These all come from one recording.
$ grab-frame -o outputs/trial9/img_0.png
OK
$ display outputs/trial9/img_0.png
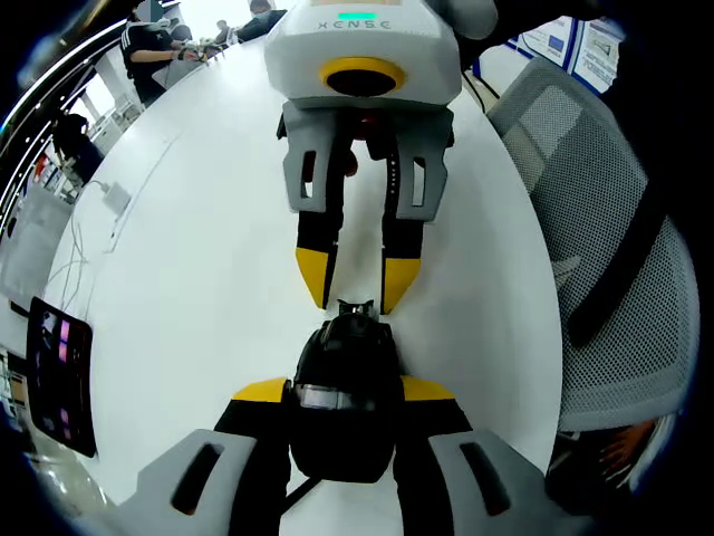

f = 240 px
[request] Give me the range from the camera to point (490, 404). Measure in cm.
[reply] 14.1
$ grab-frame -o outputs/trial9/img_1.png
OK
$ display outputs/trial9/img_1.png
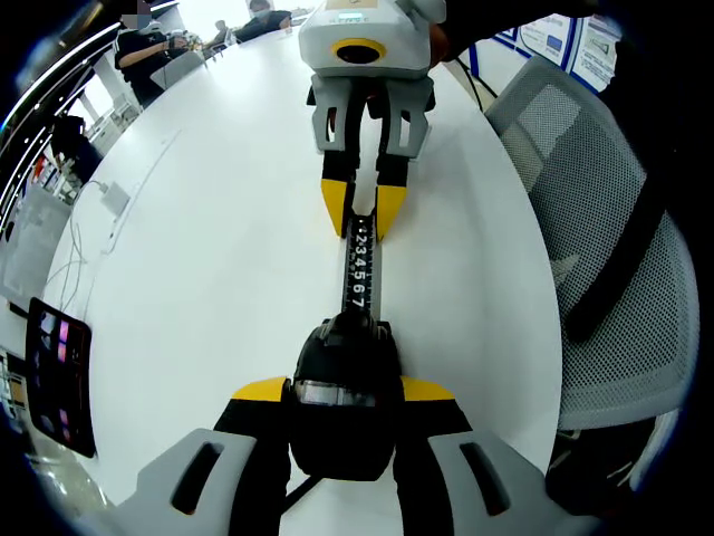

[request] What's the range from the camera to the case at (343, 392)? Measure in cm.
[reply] 8.0
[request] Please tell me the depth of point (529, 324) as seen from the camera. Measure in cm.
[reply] 16.1
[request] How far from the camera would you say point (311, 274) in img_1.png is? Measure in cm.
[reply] 19.0
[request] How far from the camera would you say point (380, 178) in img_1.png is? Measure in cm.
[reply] 16.1
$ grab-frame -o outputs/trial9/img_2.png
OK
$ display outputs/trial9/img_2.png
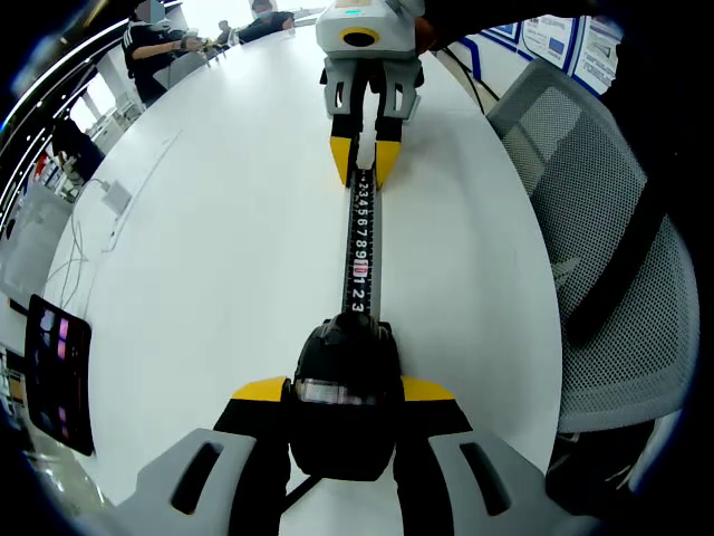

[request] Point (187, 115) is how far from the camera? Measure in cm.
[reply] 38.6
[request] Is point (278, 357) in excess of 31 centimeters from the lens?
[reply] nope
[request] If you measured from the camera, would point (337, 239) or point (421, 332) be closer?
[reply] point (421, 332)
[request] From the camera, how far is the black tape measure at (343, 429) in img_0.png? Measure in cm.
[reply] 7.4
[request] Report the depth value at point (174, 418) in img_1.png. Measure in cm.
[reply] 14.4
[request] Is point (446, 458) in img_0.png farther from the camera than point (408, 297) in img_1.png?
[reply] nope
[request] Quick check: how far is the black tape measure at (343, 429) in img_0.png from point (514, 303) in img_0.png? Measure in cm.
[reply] 17.8
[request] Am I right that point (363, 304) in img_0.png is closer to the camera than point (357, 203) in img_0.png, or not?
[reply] yep
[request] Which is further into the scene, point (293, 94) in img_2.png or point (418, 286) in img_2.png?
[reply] point (293, 94) in img_2.png
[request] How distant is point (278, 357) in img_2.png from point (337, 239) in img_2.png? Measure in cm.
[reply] 10.9
